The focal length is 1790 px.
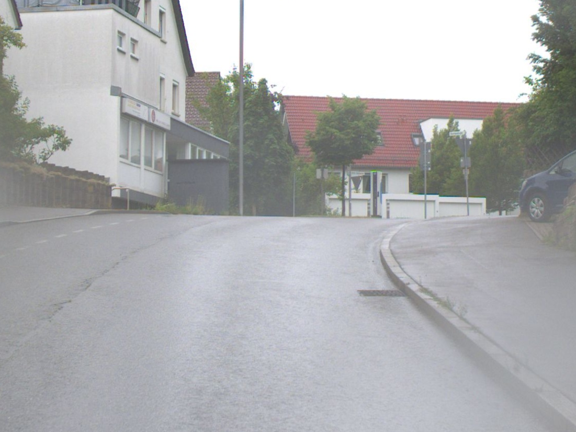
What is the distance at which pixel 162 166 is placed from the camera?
205 ft

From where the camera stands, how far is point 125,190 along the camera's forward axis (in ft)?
167

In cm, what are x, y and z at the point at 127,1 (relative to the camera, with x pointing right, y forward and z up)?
(-565, 6292, 751)

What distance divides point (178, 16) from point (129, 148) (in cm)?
1304

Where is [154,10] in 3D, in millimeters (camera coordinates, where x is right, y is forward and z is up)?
(-5065, 67467, 7696)

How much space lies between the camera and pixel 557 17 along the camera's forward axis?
40.2 metres

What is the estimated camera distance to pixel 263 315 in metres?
17.2

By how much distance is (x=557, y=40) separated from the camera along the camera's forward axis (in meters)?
40.4

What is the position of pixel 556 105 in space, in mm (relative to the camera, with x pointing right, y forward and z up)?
(6254, 41950, 2567)

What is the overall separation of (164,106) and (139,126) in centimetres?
254

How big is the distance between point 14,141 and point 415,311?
24269mm

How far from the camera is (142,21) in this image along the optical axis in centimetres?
6106

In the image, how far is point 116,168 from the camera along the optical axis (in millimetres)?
59296

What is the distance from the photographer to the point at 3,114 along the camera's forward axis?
4123cm

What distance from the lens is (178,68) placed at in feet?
232
